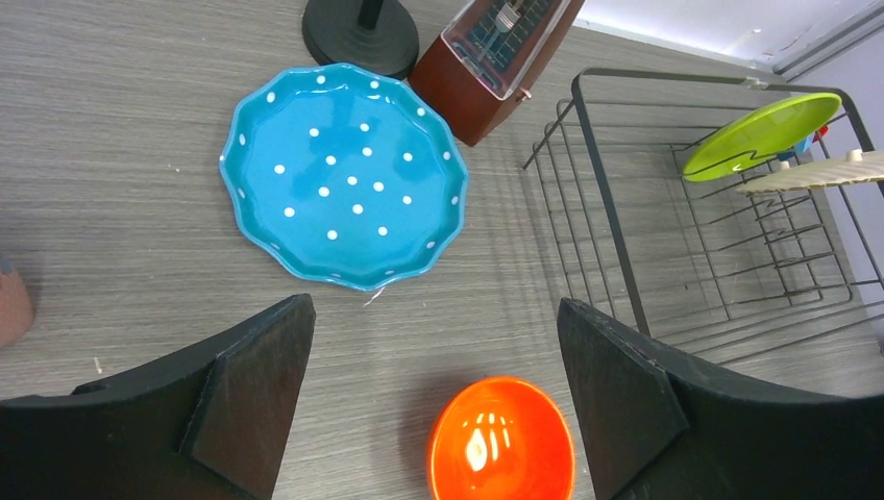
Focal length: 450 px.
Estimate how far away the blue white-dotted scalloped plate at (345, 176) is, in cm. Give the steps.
True size ≈ 19.2 cm
Edge pixels: (227, 141), (464, 214)
Apparent size = √((464 − 227)² + (214 − 141)²) = 248 px
Depth = focal length × true size / apparent size = 450 × 19.2 / 248 = 34.8 cm
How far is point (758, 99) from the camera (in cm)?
65.2
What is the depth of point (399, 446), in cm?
33.7
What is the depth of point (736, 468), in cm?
6.1
